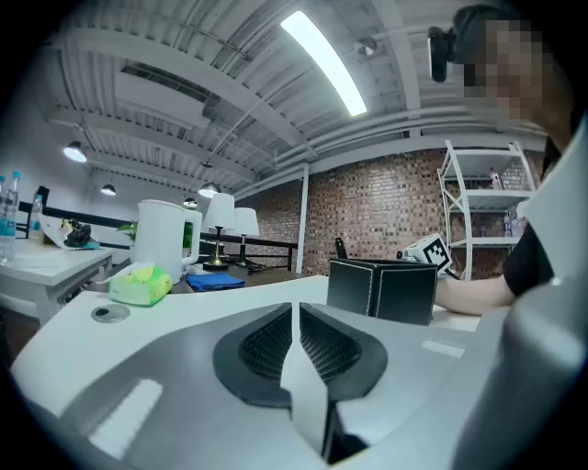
Tell me if the spot at pixel (326, 231) is farther away than the spot at pixel (382, 224). Answer yes or no.
yes
What depth does the camera see the spot @ (381, 289) at, in m?
0.09
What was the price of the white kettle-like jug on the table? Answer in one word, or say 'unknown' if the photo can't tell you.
Unknown
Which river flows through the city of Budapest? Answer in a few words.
The Danube
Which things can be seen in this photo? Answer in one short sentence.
There is a white jug, a green soft packet, a blue cloth, table lamps, a black box, plastic bottles, a white shelf unit and part of a person.
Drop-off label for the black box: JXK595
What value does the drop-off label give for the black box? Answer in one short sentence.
The drop-off label for the black box is JXK595.
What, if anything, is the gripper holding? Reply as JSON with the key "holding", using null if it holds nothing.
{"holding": null}
Kindly provide the distance between the spot @ (381, 289) and the spot at pixel (359, 141). Report lengths in m.
2.59
